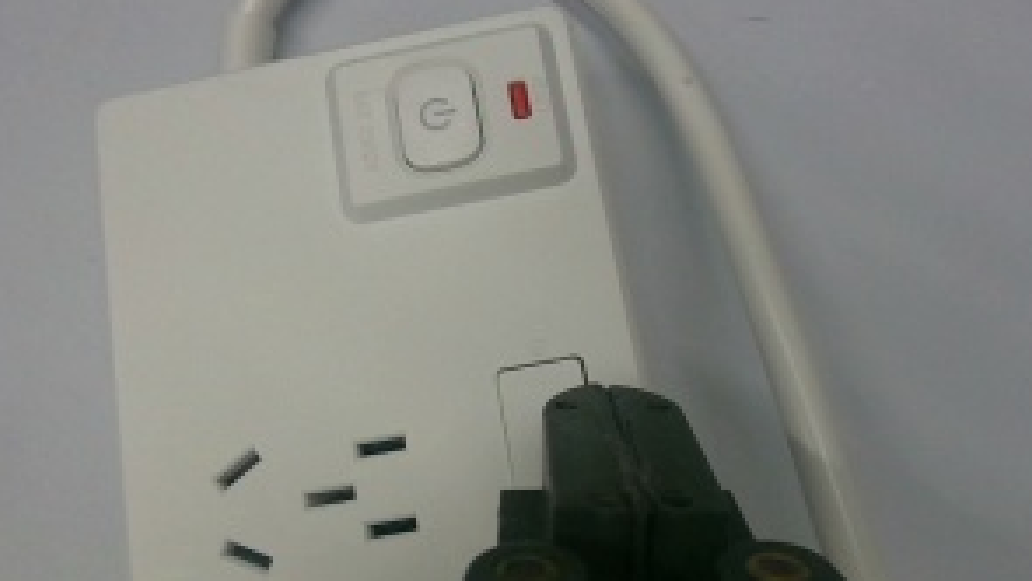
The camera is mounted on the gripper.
Guess how far the strip is from the lens. Answer in cm. Approx. 12.4 cm.
gripper aperture needed for the power button? Answer in cm. Approx. 1.3 cm.
Straight-line distance, the socket at (313, 498) to the red indicator at (516, 103)? Answer in cm. Approx. 7.1 cm.
